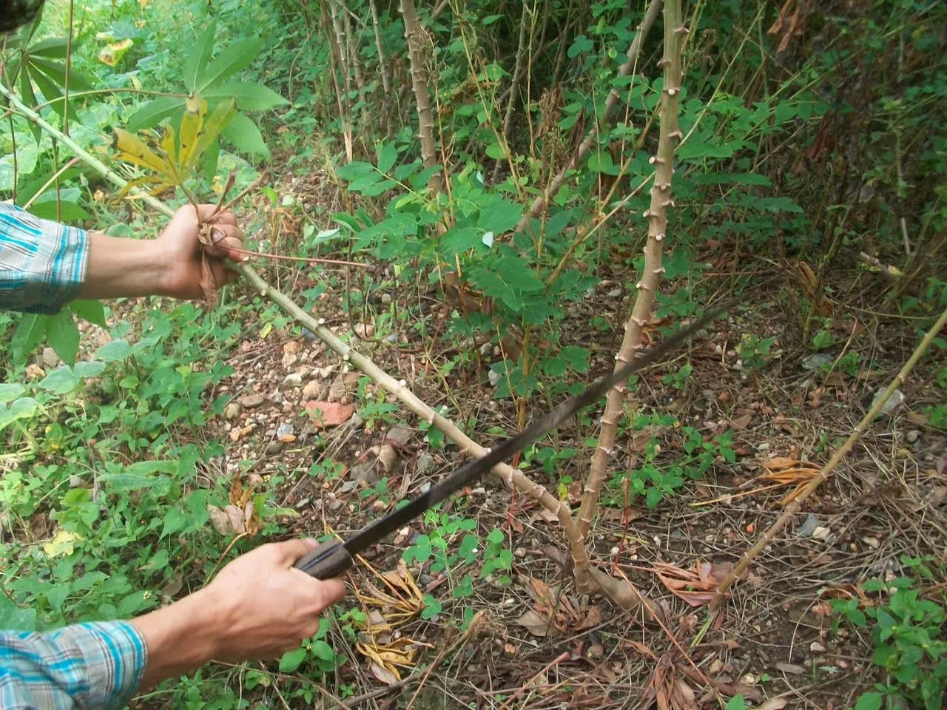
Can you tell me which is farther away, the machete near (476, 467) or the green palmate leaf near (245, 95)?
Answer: It's the green palmate leaf.
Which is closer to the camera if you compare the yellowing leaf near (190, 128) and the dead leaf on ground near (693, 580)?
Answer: The yellowing leaf is nearer.
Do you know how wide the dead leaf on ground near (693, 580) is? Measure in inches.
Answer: Probably around 3.2 in.
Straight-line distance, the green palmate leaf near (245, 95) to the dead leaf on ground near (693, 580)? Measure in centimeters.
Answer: About 77.6 cm, straight-line.
